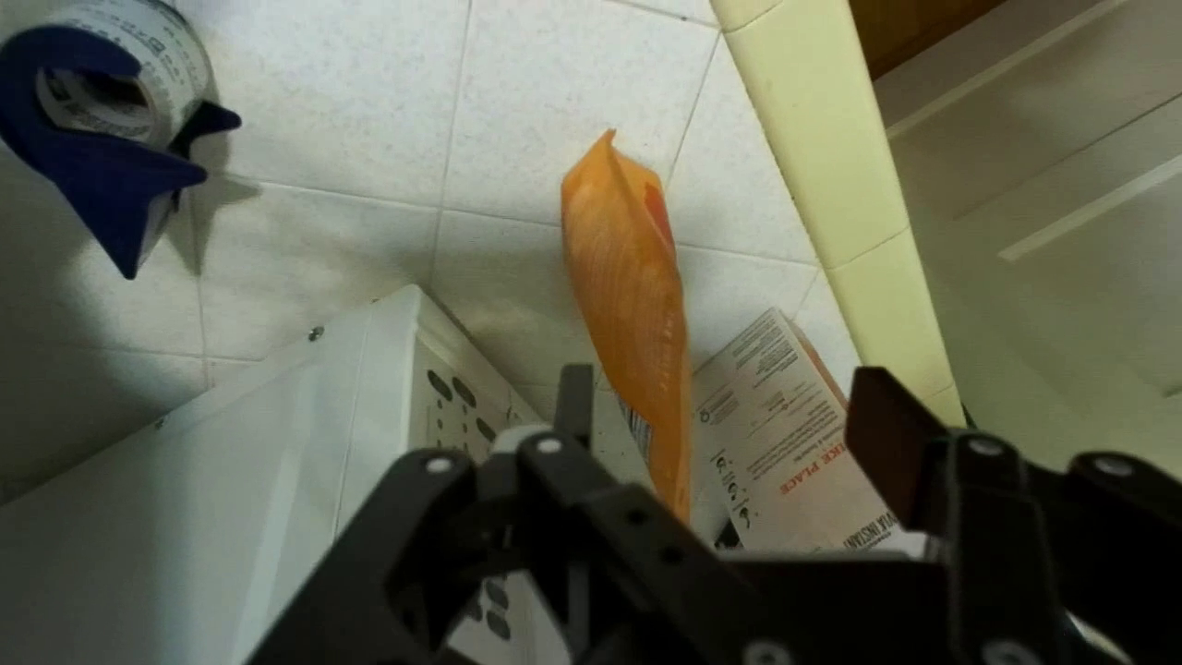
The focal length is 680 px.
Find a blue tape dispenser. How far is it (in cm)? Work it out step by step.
Position in the image: (112, 158)
Edges: (46, 178), (198, 40)
Size in pixels = sqrt((198 - 46)**2 + (178 - 40)**2) = 205 px
True size ~ 7.4 cm
Depth = focal length * true size / size in pixels = 680 * 7.4 / 205 = 24.5 cm
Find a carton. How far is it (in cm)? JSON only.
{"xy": [786, 444], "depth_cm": 35.3}
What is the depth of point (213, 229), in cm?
31.5
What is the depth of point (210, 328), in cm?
34.7
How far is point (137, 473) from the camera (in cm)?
32.2
